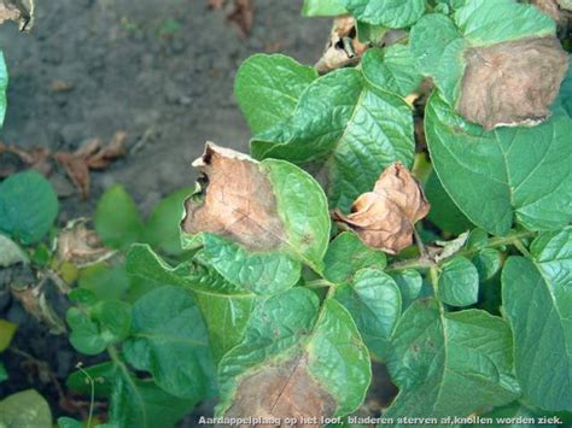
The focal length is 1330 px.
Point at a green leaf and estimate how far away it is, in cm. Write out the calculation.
Position in the image: (343, 134)
Edge pixels: (251, 142), (412, 128)
Apparent size = √((412 − 251)² + (142 − 128)²) = 162 px
Real size ≈ 6.0 cm
Depth = focal length × real size / apparent size = 1330 × 6.0 / 162 = 49.3 cm
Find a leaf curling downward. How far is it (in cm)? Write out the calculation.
Position in the image: (387, 211)
Edge pixels: (363, 241), (414, 179)
Apparent size = √((414 − 363)² + (241 − 179)²) = 80 px
Real size ≈ 2.8 cm
Depth = focal length × real size / apparent size = 1330 × 2.8 / 80 = 46.5 cm
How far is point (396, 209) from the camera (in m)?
0.46
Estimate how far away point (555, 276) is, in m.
0.47
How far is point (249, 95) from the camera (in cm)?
51.9
